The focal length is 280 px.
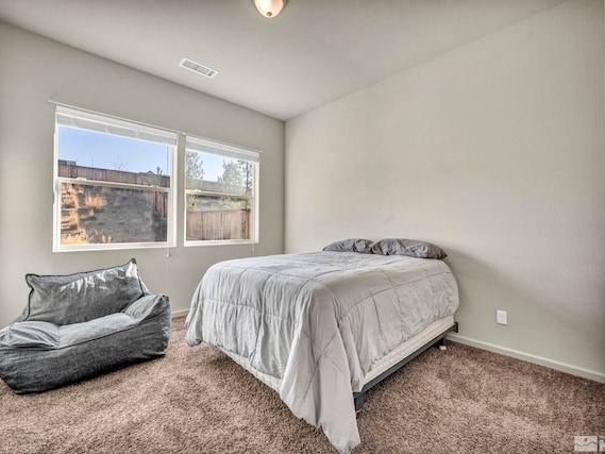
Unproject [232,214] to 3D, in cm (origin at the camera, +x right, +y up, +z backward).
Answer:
(-98, 18, -396)

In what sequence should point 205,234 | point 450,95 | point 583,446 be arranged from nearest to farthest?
point 583,446 < point 450,95 < point 205,234

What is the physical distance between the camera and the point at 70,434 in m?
1.43

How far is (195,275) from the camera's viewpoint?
3.49 metres

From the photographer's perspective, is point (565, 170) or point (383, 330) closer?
point (383, 330)

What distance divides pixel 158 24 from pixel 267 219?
2571mm

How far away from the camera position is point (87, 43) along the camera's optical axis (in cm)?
258

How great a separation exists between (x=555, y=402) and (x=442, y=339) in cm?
91

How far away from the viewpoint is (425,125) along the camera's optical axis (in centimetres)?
291

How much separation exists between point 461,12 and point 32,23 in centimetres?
352

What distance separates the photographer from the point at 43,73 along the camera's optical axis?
2505 mm

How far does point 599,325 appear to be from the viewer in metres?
2.03

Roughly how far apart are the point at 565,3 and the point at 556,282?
6.84ft

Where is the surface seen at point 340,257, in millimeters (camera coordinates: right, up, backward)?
(353, -287, -2646)

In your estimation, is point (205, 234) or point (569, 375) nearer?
point (569, 375)

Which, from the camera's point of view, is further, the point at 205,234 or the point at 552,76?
the point at 205,234

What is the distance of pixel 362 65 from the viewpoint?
2.96 metres

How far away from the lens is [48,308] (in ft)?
7.03

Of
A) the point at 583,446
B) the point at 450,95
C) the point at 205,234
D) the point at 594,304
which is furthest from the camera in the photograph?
the point at 205,234

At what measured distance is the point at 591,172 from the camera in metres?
2.05

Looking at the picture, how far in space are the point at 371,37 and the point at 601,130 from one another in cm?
185

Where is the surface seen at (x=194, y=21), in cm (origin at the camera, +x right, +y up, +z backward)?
(-89, 168, -231)

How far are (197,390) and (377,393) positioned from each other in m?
1.17
